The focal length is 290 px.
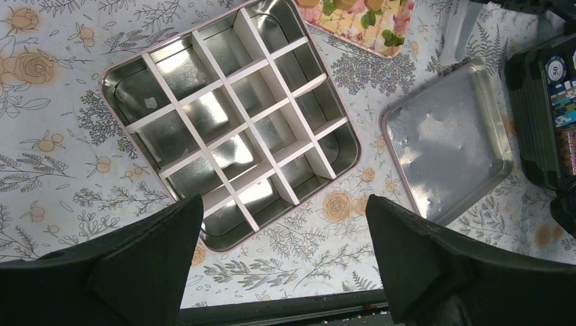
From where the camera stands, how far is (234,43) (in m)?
0.298

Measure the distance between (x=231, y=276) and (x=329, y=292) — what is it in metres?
0.129

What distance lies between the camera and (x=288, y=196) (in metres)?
0.287

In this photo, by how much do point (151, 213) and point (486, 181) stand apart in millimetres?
462

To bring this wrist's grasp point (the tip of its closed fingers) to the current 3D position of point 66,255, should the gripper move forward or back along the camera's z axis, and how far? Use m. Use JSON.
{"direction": "back", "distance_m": 0.076}

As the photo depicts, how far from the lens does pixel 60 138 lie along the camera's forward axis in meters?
0.260

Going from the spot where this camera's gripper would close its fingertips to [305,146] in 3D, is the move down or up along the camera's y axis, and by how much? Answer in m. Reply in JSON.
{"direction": "up", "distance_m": 0.038}

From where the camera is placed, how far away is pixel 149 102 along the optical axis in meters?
0.278

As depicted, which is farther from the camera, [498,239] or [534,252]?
[534,252]

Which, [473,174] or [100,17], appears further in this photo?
[473,174]

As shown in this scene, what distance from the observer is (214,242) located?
282mm

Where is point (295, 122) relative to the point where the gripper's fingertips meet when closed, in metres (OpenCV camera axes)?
(0.009, -0.062, 0.144)

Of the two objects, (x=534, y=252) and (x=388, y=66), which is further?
(x=534, y=252)

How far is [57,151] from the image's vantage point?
26.0cm

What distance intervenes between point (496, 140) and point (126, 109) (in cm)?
49.4

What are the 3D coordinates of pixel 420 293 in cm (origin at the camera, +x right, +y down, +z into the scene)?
(4.1, 4.0, 9.0)

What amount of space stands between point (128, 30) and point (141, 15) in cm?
1.9

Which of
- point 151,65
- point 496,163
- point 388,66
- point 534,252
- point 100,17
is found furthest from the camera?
point 534,252

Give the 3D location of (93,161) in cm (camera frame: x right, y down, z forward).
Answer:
(-18.3, -0.4, 27.0)

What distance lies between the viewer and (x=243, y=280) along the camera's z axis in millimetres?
330

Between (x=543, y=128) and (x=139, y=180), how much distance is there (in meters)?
0.522

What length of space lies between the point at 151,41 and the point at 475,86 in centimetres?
42.1

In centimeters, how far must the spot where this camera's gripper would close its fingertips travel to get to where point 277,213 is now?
14.0

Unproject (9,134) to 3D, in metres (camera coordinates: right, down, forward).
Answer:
(-0.240, -0.027, 0.248)

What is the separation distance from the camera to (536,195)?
1.574ft

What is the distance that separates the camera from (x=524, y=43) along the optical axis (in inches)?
17.18

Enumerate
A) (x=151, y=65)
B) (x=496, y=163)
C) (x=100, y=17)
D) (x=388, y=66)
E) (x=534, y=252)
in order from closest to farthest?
(x=151, y=65), (x=100, y=17), (x=388, y=66), (x=496, y=163), (x=534, y=252)
